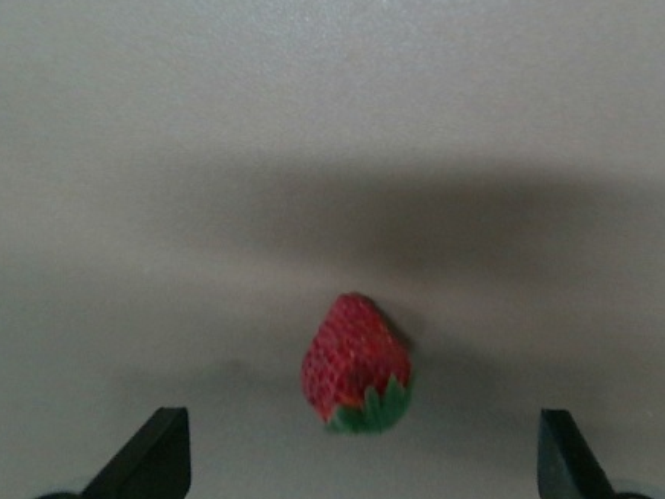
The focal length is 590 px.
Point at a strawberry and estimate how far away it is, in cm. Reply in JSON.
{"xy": [356, 374], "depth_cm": 16.1}
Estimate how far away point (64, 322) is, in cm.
18.4
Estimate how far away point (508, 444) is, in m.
0.189
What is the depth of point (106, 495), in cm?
11.3
